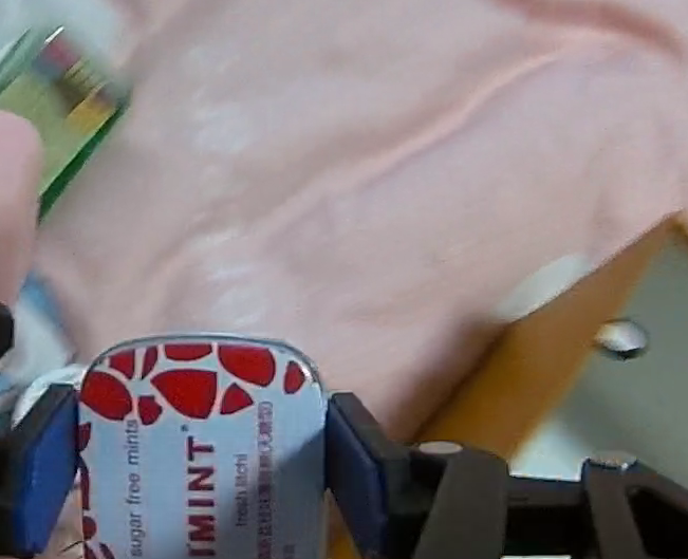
whats closer to the camera pixel (200, 507) or pixel (110, 110)
pixel (200, 507)
Distance of pixel (621, 67) from the lens in inches? Digits only.
16.1
How far is pixel (621, 67) from pixel (183, 240) in inches? Digits only.
10.4
Find the depth of pixel (329, 50). I need it in inches. Digits only.
13.0
Is pixel (183, 240) nearer than 24 inches to the camera or not? Yes or no?
yes
